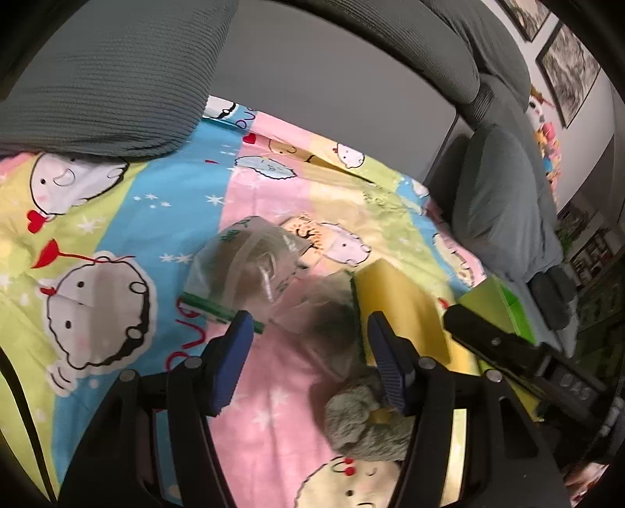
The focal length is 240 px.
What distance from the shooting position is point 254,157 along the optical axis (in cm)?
38.3

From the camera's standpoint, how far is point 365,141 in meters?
0.49

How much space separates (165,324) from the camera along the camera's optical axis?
143 millimetres

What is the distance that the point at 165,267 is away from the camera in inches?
6.88

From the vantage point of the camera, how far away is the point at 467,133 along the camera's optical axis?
53.6 cm

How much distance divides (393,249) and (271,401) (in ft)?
0.91

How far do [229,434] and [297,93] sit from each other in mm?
517

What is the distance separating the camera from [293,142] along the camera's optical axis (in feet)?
1.41

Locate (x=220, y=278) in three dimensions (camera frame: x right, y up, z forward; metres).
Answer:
(-0.062, -0.015, 0.152)

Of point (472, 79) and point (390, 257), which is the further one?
point (472, 79)

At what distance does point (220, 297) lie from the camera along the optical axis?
0.501 feet

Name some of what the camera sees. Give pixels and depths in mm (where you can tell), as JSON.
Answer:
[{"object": "clear zip bag", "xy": [242, 270]}, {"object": "green box", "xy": [504, 309], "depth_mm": 251}]

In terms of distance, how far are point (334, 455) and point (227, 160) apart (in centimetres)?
38.7

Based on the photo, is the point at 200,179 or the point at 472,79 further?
the point at 472,79

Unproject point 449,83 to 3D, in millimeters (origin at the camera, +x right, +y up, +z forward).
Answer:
(332, 422, 405)

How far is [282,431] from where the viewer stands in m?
0.13

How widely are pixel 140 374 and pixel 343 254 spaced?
0.24m

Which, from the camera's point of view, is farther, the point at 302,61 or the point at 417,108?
the point at 417,108
